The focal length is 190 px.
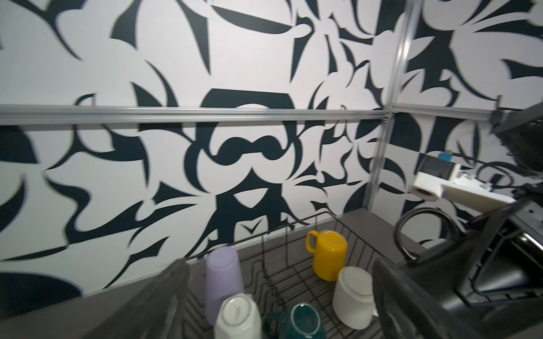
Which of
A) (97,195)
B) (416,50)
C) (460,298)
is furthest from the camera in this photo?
(416,50)

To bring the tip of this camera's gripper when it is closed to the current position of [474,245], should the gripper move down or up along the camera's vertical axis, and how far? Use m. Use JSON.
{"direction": "down", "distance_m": 0.024}

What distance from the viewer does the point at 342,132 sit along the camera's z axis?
2.474 feet

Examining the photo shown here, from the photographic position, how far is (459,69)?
23.13 inches

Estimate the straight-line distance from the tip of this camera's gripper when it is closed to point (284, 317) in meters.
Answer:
0.286

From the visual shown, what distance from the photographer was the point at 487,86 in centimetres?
53.9

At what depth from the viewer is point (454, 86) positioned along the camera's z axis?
603 mm

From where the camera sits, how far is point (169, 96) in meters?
0.444

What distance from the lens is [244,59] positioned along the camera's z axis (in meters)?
0.497

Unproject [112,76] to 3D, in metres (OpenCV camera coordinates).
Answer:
(-0.336, -0.165, 0.384)

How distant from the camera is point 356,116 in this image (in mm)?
722

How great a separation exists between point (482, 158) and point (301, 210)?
58.9 centimetres

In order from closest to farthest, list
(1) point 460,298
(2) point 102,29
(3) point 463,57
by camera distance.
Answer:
(1) point 460,298 → (2) point 102,29 → (3) point 463,57

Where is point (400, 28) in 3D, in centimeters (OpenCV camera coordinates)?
(46.3, -47.2, 70.8)

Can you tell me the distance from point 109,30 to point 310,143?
588 mm

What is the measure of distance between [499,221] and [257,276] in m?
0.506

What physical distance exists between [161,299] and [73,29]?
498mm

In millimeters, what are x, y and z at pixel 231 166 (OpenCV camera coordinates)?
(-137, 8, 579)

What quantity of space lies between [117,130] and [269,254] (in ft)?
1.690

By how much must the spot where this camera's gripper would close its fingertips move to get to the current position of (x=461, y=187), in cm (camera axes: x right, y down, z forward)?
(21.1, -2.4, 12.1)

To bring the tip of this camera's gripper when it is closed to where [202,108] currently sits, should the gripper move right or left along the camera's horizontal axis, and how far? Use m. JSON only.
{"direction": "left", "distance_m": 0.186}

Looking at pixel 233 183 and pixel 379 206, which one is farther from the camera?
pixel 379 206

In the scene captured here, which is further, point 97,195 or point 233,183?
point 233,183

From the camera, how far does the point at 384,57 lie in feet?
2.352

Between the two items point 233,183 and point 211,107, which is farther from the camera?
point 233,183

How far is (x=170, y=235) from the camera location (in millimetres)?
533

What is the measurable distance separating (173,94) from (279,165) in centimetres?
37.0
